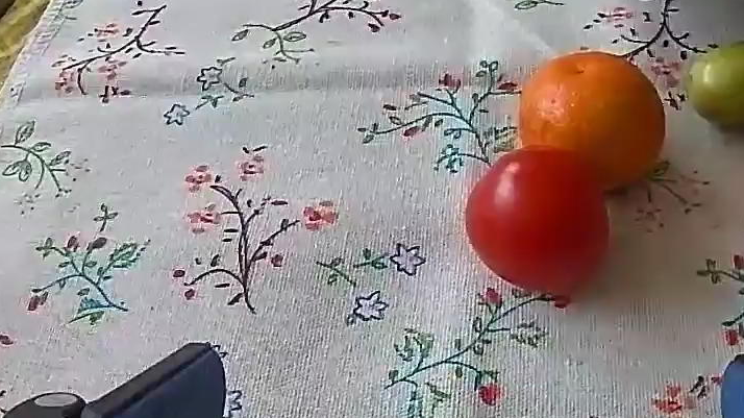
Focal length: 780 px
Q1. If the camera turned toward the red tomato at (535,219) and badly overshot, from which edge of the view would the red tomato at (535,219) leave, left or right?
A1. Left

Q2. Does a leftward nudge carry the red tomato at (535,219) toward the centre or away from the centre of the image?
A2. Toward the centre

